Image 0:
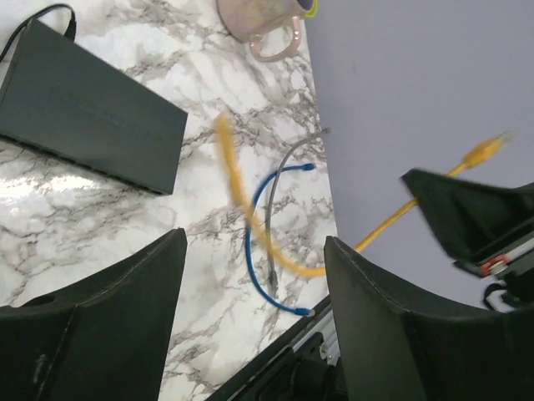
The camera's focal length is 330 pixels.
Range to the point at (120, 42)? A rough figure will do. The camera is separated from the point at (120, 42) by 34 centimetres.
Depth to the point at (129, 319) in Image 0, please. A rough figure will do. In camera coordinates, the point at (129, 319) in Image 0 has a depth of 9 centimetres.
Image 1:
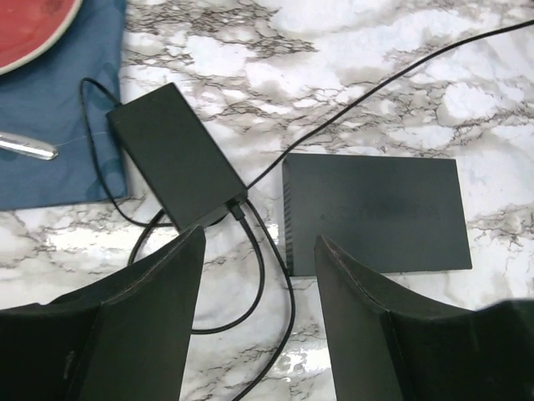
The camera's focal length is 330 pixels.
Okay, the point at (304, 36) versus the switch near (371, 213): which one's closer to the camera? Looking at the point at (304, 36) and the switch near (371, 213), what sits nearer the lens is the switch near (371, 213).
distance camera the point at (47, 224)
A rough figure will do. The camera depth at the point at (47, 224) is 25 centimetres.
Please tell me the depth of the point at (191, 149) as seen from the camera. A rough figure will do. From where the picture was taken, the point at (191, 149) is about 24 centimetres away.
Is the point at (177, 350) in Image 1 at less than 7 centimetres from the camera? No.
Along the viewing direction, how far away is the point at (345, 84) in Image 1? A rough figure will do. By my estimate, the point at (345, 84) in Image 1 is 32 centimetres from the camera.
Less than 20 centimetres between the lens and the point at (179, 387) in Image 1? Yes.
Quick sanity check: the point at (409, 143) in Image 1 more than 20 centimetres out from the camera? Yes.
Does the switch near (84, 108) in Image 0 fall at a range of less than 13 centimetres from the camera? No.
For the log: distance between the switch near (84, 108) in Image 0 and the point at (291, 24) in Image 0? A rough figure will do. The actual distance between the switch near (84, 108) in Image 0 and the point at (291, 24) in Image 0 is close to 31 centimetres.
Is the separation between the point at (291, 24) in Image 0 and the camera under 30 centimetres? No.
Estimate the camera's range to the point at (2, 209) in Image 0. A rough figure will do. The distance from the camera to the point at (2, 209) in Image 0 is 25 centimetres.
